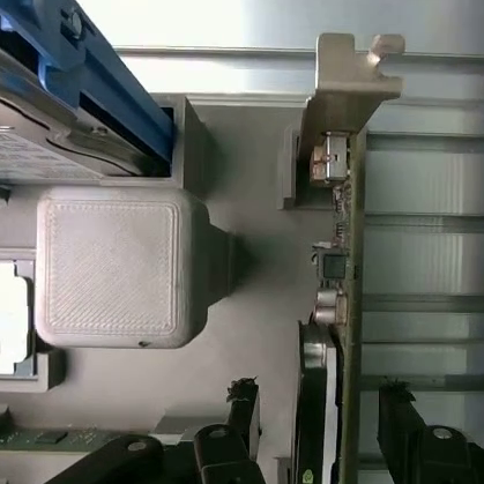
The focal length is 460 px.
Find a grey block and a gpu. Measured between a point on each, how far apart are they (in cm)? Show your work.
Grey block: at (123, 273), depth ≈ 7.8 cm
Gpu: at (339, 268), depth ≈ 14.5 cm
Gap across the image ≈ 4.3 cm
Depth gap = 14.5 − 7.8 = 6.7 cm
Straight-line distance = √(gap across the image² + depth gap²) = √(4.3² + 6.7²) = 8.0 cm
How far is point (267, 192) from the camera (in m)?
0.219
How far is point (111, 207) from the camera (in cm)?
7.8
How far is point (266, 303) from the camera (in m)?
0.220
